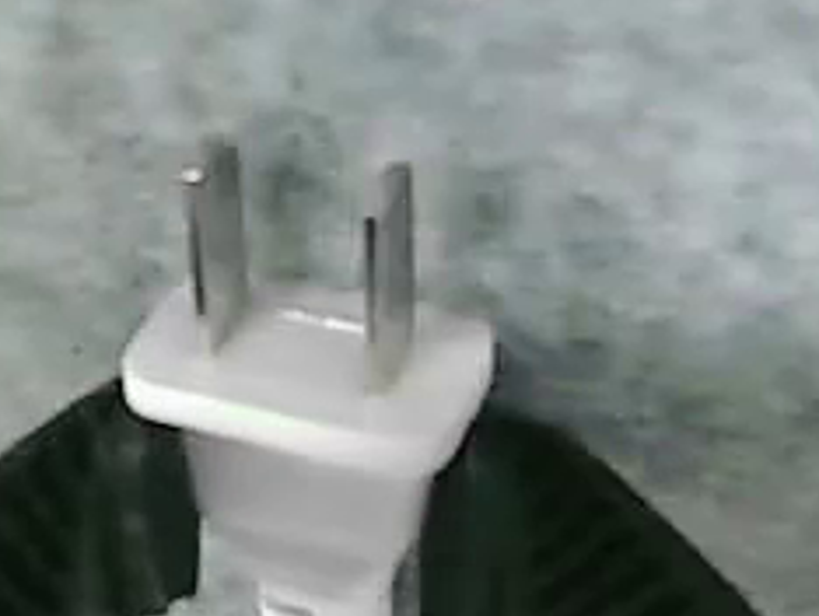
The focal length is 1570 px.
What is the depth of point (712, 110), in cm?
9.9
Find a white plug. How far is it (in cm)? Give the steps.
Position in the image: (320, 404)
Endpoints: (124, 370), (437, 471)
Size in the image = sqrt((437 - 124)**2 + (471 - 370)**2) = 329 px
Real size ~ 2.2 cm
Distance = focal length * real size / size in the image = 1570 * 2.2 / 329 = 10.5 cm
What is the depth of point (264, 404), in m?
0.106
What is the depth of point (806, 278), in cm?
10.4
